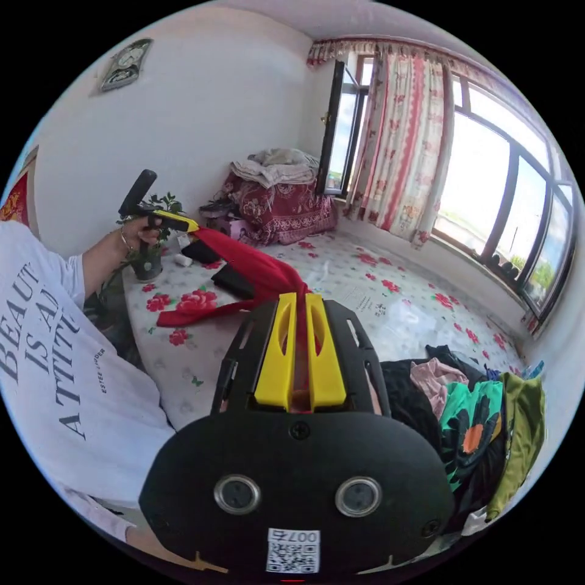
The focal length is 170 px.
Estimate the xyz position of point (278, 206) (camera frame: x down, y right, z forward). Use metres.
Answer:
(-0.687, -0.104, 1.180)

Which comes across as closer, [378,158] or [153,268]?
[153,268]

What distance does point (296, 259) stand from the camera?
116.1cm

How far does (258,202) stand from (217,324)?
87.1 cm

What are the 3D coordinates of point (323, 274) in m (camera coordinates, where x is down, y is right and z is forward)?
(-0.148, 0.197, 1.054)

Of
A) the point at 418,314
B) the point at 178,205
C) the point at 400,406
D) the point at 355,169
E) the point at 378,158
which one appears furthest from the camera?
the point at 355,169

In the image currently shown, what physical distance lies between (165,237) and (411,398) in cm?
126.7

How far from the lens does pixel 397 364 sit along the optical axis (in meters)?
0.57

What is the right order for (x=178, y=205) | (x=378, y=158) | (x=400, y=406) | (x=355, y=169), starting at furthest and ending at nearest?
1. (x=355, y=169)
2. (x=378, y=158)
3. (x=178, y=205)
4. (x=400, y=406)

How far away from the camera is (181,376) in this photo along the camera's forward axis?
0.44m

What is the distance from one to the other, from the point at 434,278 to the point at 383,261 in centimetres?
56.3

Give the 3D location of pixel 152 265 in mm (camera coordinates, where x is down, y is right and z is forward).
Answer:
(-165, -725, 694)

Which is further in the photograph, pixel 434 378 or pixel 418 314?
pixel 418 314

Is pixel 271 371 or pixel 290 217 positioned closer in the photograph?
pixel 271 371

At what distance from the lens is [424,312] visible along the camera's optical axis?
89.7 cm

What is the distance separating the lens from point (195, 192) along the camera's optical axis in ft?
3.37

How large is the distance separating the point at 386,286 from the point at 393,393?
795mm

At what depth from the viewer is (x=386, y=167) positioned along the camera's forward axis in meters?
1.10

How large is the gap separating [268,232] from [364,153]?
123.5 cm

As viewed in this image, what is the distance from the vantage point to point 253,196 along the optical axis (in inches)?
41.40

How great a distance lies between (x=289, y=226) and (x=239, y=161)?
0.72 metres

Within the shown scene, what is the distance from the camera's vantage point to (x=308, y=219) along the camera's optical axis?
4.752 feet

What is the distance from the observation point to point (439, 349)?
1.993 feet
